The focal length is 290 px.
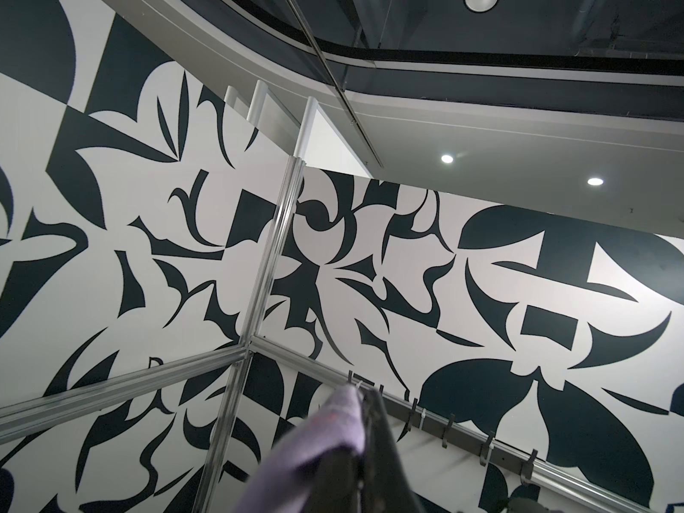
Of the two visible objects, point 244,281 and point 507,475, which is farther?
point 244,281

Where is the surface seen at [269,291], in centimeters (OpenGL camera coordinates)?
(-20.1, -9.1, -82.4)

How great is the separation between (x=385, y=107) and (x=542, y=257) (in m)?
2.308

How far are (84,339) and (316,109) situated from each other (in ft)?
2.940

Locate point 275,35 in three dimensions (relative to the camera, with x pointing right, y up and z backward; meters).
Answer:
(-0.476, 1.489, -2.034)

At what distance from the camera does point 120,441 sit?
57.9 cm

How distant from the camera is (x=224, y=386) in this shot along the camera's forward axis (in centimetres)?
81.0

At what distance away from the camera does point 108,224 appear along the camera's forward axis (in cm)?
45.6

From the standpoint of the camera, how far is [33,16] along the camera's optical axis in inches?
13.10

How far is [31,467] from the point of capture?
1.514 feet

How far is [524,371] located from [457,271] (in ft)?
0.765

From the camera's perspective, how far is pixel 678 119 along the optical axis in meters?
1.734

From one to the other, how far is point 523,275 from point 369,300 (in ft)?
1.146

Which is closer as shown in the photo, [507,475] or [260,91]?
[507,475]

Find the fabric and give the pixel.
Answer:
[326,435]

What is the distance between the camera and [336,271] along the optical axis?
0.760 metres

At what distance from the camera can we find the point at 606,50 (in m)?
1.676

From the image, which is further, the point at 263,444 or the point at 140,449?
the point at 263,444
